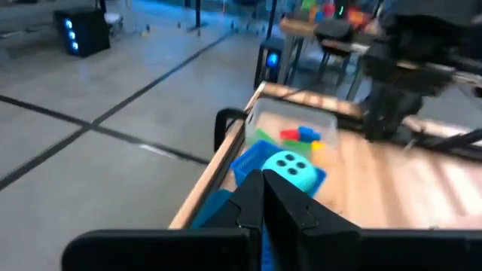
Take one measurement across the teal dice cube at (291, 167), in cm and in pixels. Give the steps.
Physical size ~ 8.7 cm
Edge pixels: (271, 156), (315, 180)
Apparent size = sqrt((315 - 271)**2 + (180 - 156)**2) = 50 px
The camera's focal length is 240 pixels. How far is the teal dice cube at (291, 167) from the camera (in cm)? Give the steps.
Depth = focal length * physical size / apparent size = 240 * 8.7 / 50 = 41.8 cm
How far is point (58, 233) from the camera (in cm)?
122.1
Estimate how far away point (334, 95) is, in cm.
229.8
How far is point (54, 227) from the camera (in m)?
1.24
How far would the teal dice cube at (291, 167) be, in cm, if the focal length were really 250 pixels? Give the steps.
Depth = focal length * physical size / apparent size = 250 * 8.7 / 50 = 43.5 cm
